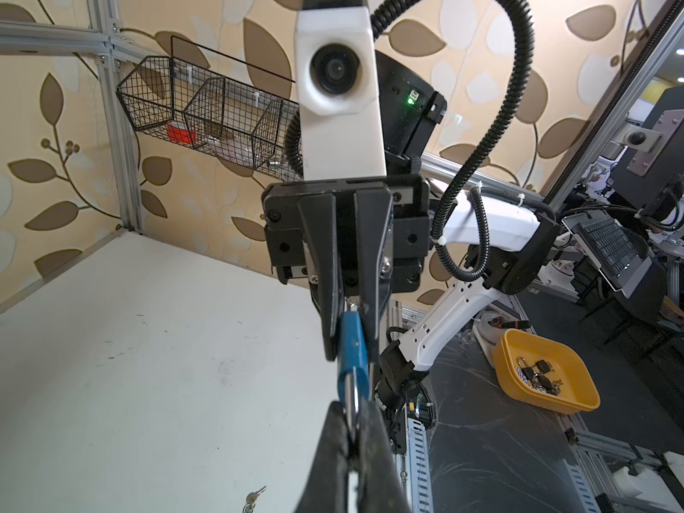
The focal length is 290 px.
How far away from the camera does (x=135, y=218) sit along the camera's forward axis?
0.839 metres

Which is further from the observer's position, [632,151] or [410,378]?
[632,151]

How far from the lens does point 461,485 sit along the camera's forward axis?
521mm

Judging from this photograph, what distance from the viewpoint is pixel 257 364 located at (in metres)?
0.608

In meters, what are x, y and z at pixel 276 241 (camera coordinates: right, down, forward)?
(-0.040, -0.008, 0.180)

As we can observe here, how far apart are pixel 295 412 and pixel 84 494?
0.299m

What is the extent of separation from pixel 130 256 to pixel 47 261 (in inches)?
5.64

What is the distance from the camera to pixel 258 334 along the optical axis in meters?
0.663

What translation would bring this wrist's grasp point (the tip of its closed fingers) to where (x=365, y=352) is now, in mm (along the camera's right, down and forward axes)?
(5, -18, 12)

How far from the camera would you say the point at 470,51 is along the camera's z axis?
0.545 meters

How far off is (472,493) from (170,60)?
3.254 feet

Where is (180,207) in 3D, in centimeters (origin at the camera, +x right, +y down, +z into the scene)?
(-45.7, -12.8, 83.3)

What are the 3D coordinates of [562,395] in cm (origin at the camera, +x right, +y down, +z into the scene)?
(57.7, 33.9, 71.7)

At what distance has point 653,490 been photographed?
1.993 ft

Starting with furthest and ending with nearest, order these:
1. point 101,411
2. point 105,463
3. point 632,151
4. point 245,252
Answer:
point 245,252, point 632,151, point 101,411, point 105,463

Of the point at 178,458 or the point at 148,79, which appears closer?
the point at 178,458

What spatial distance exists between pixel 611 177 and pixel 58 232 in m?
1.293

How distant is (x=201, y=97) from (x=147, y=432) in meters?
0.612

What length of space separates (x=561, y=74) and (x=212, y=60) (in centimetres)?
71.1

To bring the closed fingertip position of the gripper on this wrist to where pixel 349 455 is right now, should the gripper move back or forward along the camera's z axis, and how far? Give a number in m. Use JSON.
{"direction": "back", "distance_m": 0.019}

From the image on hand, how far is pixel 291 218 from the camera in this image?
0.548ft

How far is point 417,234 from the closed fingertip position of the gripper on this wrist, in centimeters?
11.9

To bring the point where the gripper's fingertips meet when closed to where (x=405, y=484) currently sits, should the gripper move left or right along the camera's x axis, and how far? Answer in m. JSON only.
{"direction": "right", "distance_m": 0.109}

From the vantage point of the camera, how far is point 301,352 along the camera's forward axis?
2.151ft

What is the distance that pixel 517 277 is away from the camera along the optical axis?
1.366 ft

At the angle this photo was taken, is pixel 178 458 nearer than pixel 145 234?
Yes

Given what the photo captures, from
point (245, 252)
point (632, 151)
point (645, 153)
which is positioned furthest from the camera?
point (245, 252)
